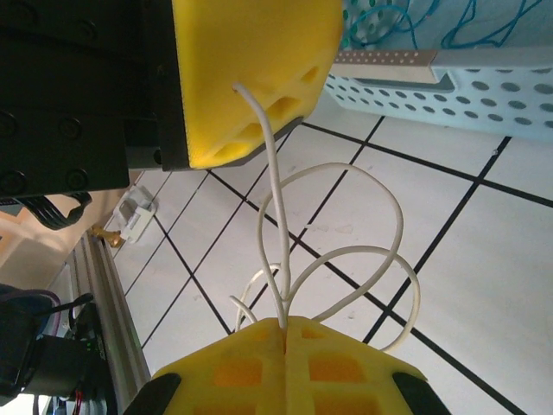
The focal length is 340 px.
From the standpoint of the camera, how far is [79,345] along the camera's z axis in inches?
16.14

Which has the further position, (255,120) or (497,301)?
(497,301)

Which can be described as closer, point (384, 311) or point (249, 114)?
point (249, 114)

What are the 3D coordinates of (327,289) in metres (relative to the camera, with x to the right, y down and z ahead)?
(0.038, 0.057, 0.251)

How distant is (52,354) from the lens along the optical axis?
37.6 centimetres

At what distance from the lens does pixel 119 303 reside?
444mm

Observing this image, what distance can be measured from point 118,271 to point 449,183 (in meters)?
0.45

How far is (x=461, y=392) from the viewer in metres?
0.17

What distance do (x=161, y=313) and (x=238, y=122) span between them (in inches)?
13.15

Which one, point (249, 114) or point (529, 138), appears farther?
point (529, 138)

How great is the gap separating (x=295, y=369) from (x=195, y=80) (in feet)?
0.24

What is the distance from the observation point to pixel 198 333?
322 mm

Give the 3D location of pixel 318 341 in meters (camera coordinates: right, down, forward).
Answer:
(0.009, 0.029, 0.076)

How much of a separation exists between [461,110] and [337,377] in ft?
0.65

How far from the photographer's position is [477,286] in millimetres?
188

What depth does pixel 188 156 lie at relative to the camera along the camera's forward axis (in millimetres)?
106

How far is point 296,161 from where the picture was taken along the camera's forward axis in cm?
33.7

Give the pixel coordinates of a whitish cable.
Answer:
(347, 251)
